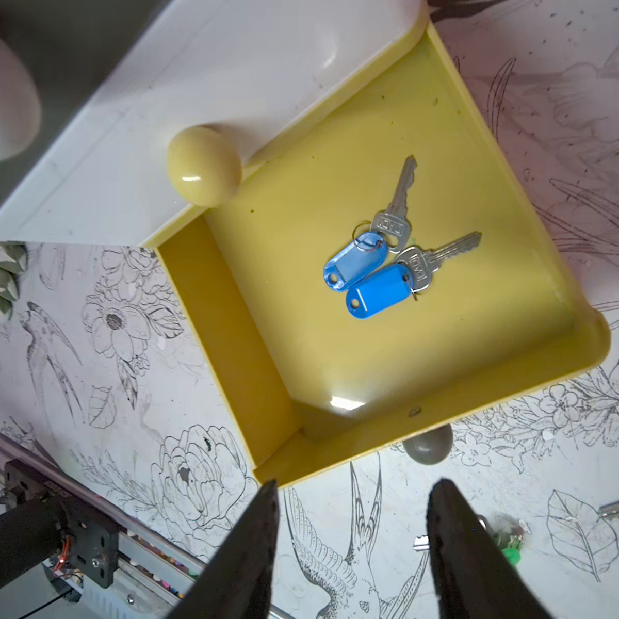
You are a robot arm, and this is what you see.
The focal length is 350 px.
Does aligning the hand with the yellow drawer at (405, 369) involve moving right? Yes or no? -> yes
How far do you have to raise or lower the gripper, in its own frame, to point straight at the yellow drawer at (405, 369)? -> down 4.9 centimeters
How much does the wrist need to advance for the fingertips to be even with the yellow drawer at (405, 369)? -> 12.3 centimeters
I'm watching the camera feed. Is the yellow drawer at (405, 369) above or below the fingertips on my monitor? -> above
